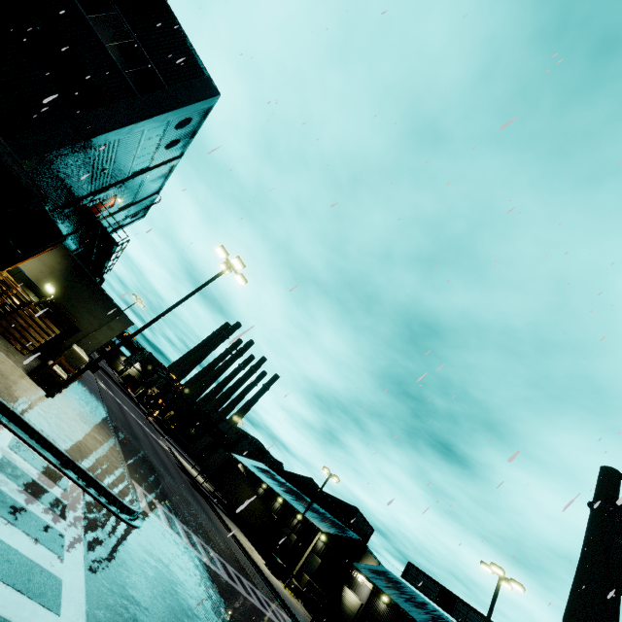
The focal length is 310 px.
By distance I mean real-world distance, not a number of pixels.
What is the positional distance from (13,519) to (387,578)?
40.5 meters

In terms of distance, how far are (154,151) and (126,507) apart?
19.9 metres

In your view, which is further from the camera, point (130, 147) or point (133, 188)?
point (133, 188)

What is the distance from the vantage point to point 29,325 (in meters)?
16.3

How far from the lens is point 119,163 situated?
18.3 metres

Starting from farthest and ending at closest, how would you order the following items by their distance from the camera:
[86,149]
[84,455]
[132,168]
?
[132,168] → [86,149] → [84,455]

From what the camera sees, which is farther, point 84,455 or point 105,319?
point 105,319

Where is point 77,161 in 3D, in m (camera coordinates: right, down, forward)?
(-11.38, -7.26, 15.14)

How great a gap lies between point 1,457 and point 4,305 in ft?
45.3

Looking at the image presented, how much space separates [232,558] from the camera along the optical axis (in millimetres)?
19672

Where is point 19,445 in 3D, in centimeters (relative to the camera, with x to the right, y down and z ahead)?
(-745, 345, 796)

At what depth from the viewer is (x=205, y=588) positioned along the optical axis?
1098cm

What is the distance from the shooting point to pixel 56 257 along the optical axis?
19.0m

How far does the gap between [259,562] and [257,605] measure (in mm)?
13652

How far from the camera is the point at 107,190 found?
810 inches

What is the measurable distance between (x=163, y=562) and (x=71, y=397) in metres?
10.9

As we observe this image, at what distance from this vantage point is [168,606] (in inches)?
303

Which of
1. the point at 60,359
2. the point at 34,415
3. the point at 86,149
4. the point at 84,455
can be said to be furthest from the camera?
the point at 86,149

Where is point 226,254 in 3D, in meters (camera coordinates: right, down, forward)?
(-4.50, -3.04, 16.66)

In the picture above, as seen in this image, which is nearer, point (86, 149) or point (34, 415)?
point (34, 415)

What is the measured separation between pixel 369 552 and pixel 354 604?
5220 millimetres

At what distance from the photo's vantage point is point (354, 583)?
3438 cm

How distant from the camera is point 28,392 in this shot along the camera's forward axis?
432 inches
